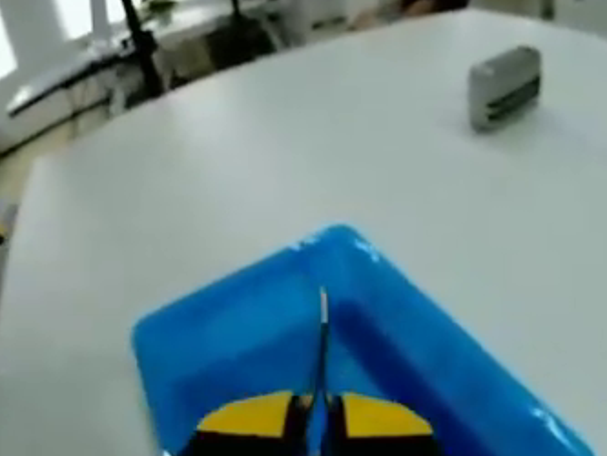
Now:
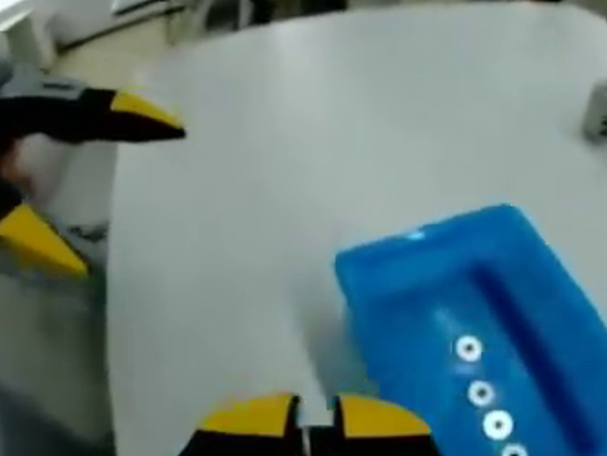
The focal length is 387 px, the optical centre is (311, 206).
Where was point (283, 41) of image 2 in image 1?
[173, 109]
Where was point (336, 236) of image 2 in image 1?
hidden
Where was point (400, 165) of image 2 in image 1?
[257, 211]
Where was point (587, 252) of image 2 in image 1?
[486, 255]
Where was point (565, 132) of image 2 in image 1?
[451, 127]
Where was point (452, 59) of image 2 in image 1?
[329, 89]
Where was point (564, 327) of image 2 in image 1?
[437, 361]
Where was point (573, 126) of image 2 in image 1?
[459, 119]
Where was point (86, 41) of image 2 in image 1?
[20, 145]
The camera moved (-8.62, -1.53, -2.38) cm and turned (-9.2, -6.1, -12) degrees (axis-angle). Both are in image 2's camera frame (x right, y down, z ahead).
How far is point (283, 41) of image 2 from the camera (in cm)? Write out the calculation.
Match in image 1: (173, 109)
Lens distortion: too large to triangulate
Estimated depth ≈ 61.0 cm
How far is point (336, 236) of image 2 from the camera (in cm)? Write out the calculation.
Match in image 1: hidden, so can't triangulate
Estimated depth ≈ 28.8 cm
